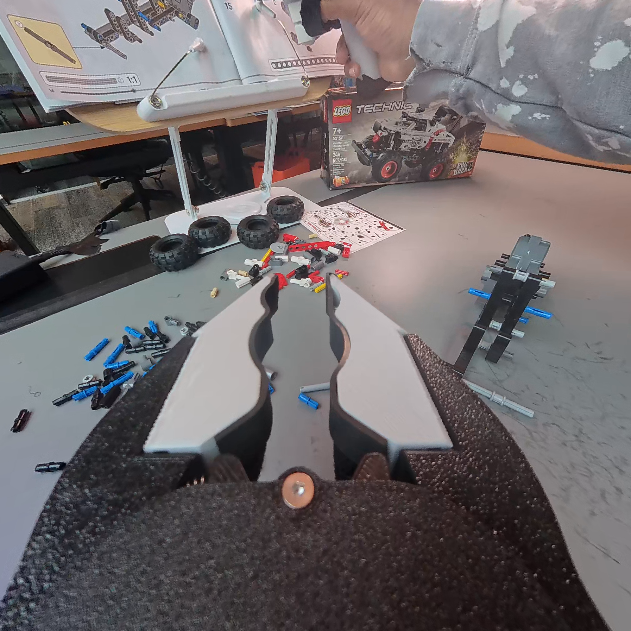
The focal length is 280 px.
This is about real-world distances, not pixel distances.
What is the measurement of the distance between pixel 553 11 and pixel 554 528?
0.356 meters

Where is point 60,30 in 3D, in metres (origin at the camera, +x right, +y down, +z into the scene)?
(-0.216, -0.241, 0.228)

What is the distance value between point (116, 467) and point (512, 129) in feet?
1.295

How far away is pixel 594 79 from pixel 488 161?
0.415m

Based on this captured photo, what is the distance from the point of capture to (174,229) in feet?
1.392

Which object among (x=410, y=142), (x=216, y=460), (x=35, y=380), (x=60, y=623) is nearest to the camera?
(x=60, y=623)

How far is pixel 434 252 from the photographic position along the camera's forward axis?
0.348 m

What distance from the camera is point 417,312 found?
0.273 meters

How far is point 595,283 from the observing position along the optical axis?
0.951 feet

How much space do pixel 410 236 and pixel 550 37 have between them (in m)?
0.202

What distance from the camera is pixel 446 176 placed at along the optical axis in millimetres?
515

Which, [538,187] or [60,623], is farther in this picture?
[538,187]

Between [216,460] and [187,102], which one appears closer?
[216,460]

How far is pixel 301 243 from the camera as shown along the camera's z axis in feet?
1.210

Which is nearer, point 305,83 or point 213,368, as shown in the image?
point 213,368

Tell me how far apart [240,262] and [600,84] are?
36.0 cm

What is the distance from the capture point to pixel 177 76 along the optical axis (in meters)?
0.284

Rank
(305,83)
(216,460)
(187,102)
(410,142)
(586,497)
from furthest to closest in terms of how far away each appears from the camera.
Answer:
(410,142)
(305,83)
(187,102)
(586,497)
(216,460)

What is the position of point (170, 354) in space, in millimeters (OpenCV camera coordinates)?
(-45, 12, 86)

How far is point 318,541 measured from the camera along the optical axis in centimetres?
4.7

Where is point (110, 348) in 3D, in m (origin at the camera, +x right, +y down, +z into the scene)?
(-0.190, 0.030, 0.257)

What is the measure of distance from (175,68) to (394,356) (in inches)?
14.59

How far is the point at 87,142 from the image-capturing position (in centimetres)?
117.2
